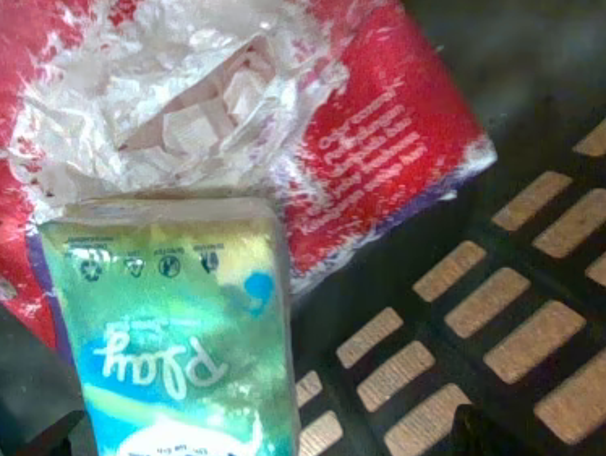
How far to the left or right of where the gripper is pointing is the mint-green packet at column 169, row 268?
About 2.1 cm to the left, I think.

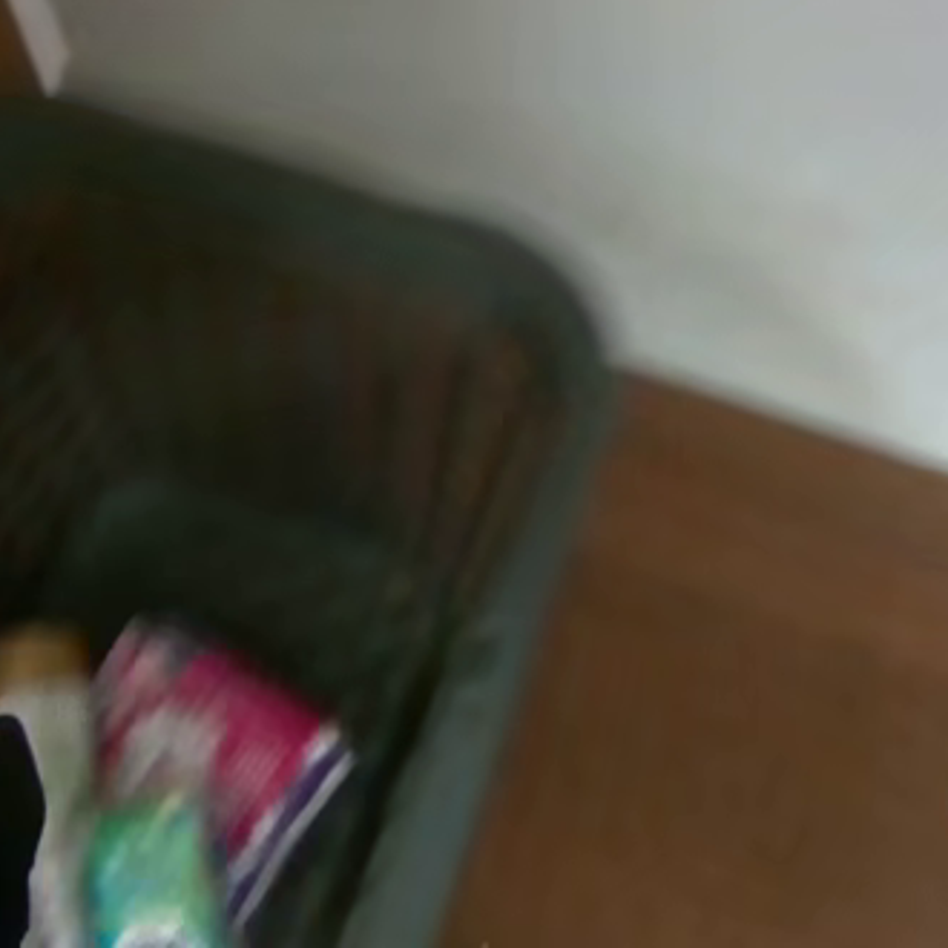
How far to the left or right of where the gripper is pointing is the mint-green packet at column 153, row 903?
About 14.2 cm to the left, I think.

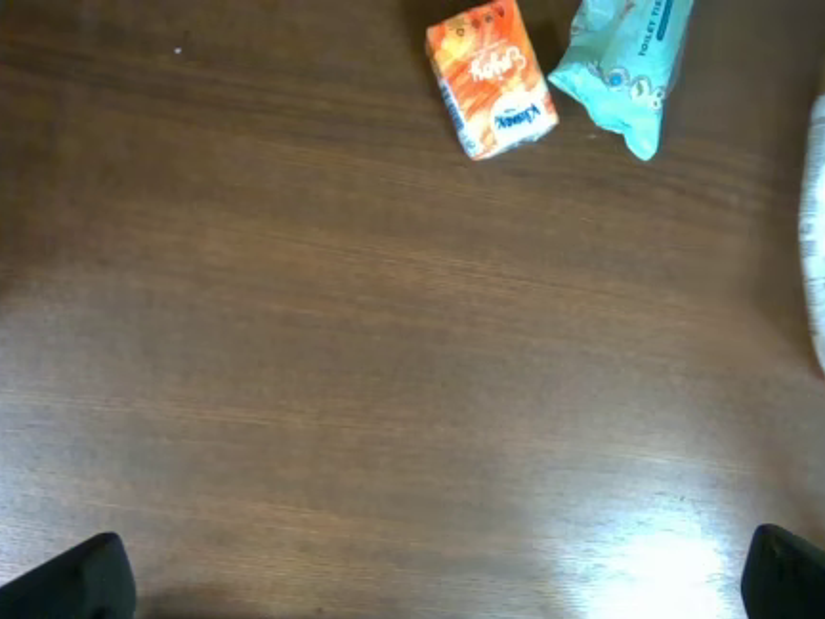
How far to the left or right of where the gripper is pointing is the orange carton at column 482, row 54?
About 2.2 cm to the right, I think.

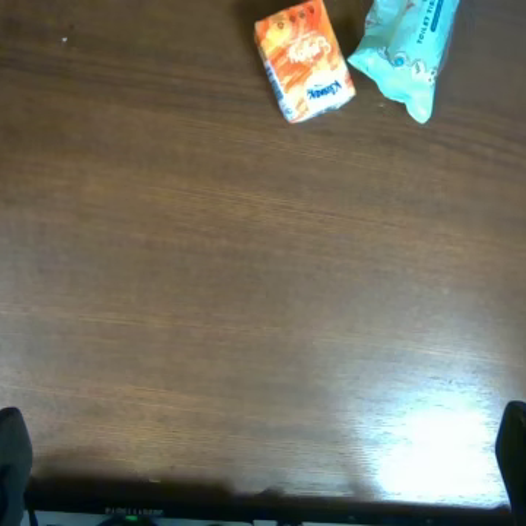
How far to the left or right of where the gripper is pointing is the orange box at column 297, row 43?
About 2.2 cm to the right, I think.

